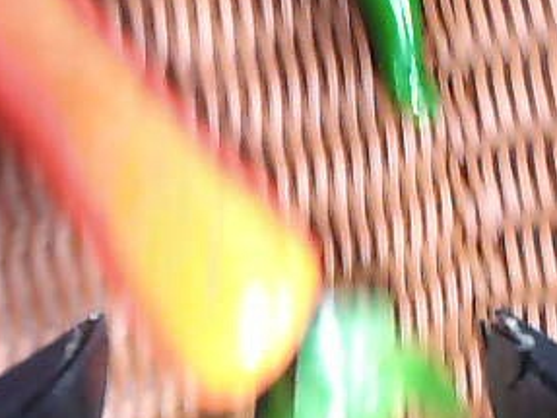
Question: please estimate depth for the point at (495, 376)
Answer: About 10.7 cm.

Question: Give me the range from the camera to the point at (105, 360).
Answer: About 11.1 cm.

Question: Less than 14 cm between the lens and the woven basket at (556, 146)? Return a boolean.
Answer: False

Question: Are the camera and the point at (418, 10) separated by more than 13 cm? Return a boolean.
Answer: True

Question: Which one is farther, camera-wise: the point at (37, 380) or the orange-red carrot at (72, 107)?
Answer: The orange-red carrot at (72, 107).

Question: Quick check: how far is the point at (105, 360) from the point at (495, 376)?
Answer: About 4.8 cm.

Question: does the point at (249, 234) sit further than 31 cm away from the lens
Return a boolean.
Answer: False

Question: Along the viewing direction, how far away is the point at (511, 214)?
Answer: About 22.5 cm.

